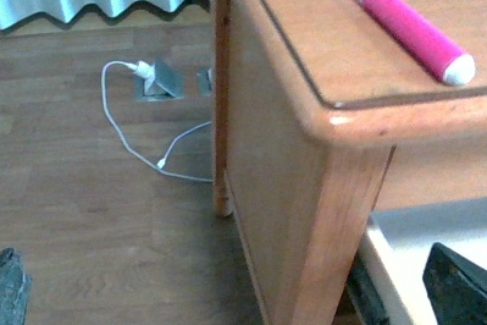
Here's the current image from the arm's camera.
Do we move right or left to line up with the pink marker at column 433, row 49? Right, judging by the image.
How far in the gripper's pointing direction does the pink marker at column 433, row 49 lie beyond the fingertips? Something like 17.6 cm.
